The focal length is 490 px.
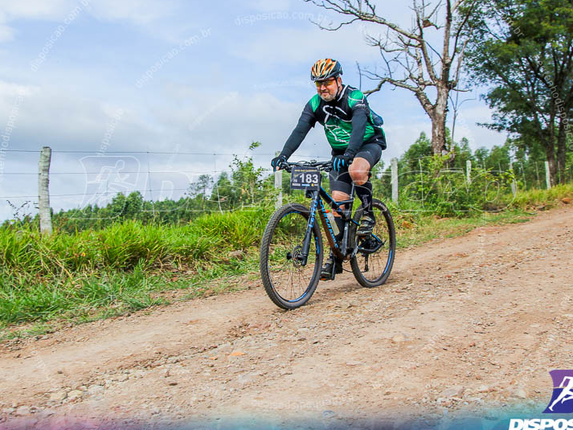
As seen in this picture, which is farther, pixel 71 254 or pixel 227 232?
pixel 227 232

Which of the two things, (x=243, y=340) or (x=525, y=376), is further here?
(x=243, y=340)

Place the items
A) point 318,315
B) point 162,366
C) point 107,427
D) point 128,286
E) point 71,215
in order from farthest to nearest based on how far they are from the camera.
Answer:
1. point 71,215
2. point 128,286
3. point 318,315
4. point 162,366
5. point 107,427

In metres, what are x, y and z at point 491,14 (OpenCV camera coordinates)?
(8.18, -8.02, 19.54)

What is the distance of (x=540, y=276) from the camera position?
16.0ft

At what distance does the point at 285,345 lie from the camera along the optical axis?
3234mm

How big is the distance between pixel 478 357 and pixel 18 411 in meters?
2.45

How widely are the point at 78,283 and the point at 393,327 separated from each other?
374 centimetres

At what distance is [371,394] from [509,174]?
1064 cm

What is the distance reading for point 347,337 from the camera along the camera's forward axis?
3243 millimetres

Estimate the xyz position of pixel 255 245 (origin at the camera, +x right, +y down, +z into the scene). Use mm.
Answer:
(-466, 466, 7514)

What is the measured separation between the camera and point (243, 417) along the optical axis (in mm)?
2188

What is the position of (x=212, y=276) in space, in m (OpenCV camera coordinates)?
(-0.92, 0.77, 6.12)

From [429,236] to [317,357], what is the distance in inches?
244

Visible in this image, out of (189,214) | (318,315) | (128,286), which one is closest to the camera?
(318,315)

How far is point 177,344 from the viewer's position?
3.47 meters

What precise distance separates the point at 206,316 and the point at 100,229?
10.6ft

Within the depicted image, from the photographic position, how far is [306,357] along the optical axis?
116 inches

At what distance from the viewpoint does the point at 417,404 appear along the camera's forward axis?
7.28 ft

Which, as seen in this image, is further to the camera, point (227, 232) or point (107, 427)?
point (227, 232)

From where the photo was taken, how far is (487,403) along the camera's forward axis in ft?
7.25

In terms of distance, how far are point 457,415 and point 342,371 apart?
685 millimetres

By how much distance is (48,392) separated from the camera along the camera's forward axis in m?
2.72
